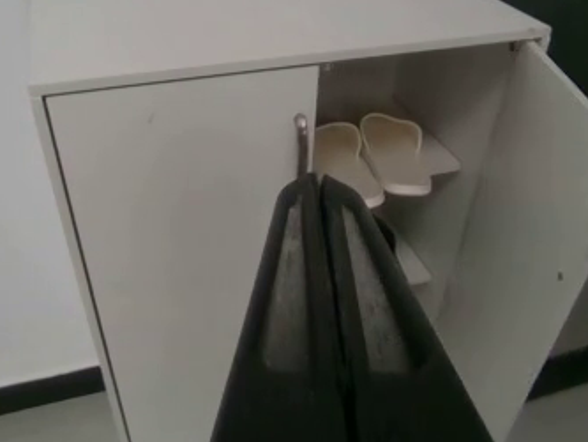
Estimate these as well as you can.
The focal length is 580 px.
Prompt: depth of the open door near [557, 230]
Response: 70.2 cm

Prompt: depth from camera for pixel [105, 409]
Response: 116.7 cm

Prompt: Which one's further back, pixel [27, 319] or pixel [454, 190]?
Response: pixel [27, 319]

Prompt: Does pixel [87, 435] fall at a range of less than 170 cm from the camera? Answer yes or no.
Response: yes

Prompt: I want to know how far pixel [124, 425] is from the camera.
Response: 80.1 cm

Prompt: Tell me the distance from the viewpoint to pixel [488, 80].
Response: 75.7 cm

